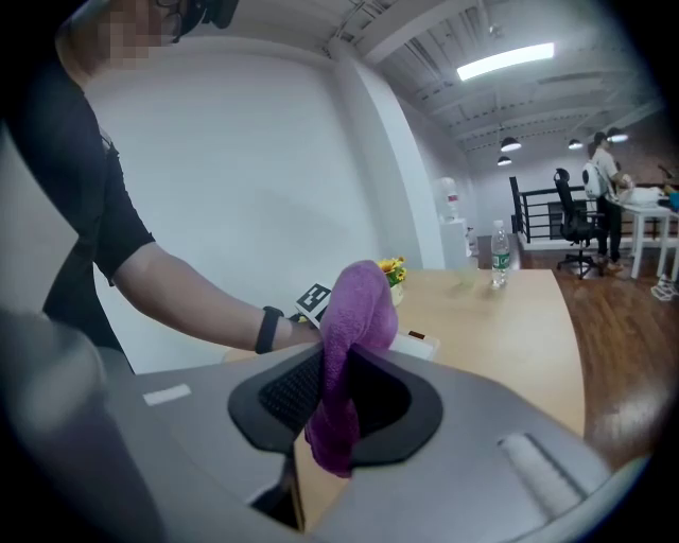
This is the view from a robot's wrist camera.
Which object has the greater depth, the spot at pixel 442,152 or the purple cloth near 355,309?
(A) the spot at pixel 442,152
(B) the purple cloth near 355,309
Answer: A
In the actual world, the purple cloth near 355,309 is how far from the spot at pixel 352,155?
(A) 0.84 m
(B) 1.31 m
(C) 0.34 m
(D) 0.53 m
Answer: B
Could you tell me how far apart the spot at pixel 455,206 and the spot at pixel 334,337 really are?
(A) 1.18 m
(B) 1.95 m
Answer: B
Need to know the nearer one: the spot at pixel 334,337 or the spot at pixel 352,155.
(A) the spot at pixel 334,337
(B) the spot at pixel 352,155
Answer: A
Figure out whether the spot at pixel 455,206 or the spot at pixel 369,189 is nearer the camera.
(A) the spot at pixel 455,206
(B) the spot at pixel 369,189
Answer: B
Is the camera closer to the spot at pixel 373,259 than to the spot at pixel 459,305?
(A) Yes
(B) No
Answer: B
